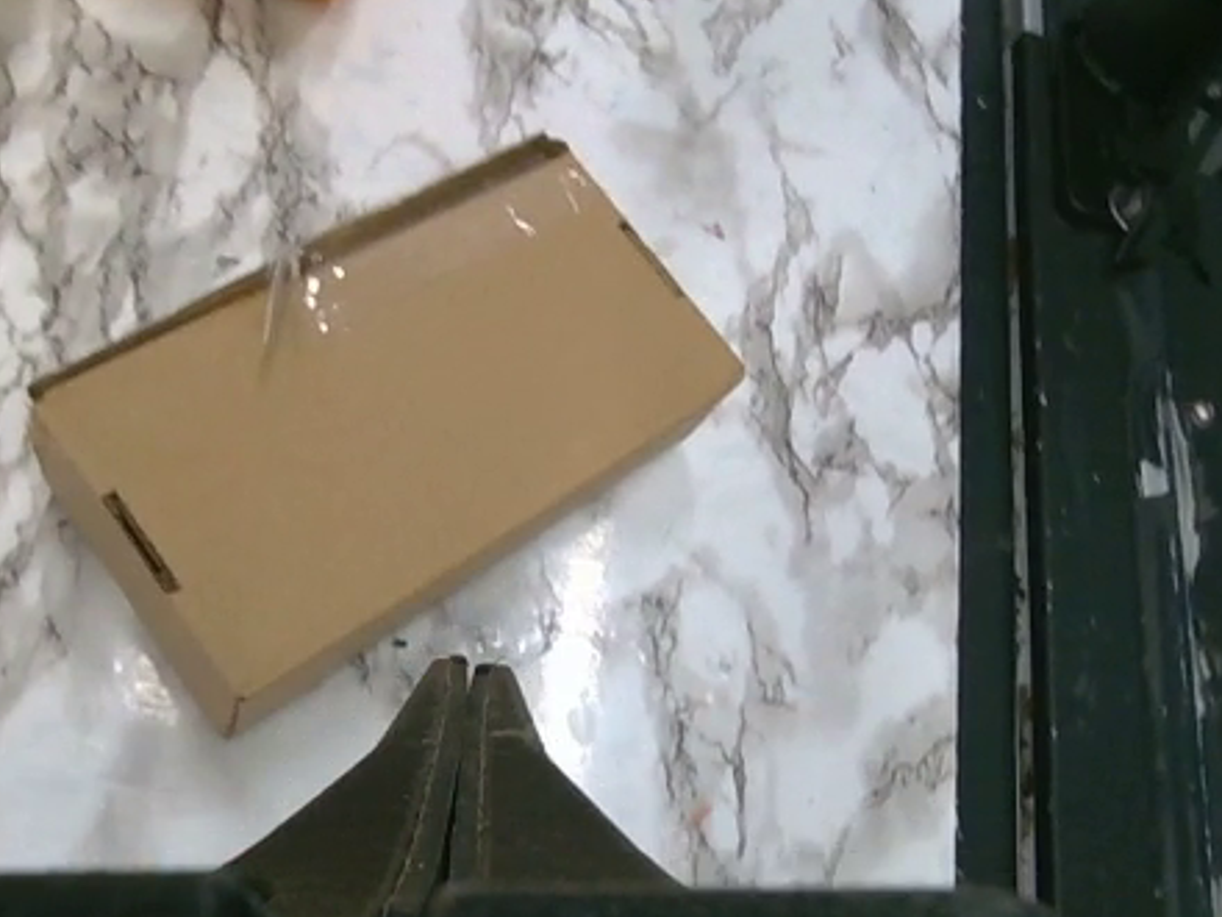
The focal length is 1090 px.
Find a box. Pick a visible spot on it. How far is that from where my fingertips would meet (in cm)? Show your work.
Where the fingertips would meet: pixel (471, 692), depth ≈ 14.9 cm
Box: pixel (484, 354), depth ≈ 30.7 cm
Forward = object depth - fingertip depth = 30.7 - 14.9 = 15.8 cm
Right of the fingertips ≈ -0.3 cm
Down from the fingertips ≈ -7.5 cm
Distance = √(forward² + right² + down²) = √(15.8² + (-0.3)² + (-7.5)²) = 17.5 cm
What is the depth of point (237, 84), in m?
0.379
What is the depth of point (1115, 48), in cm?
48.7
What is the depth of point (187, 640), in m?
0.265
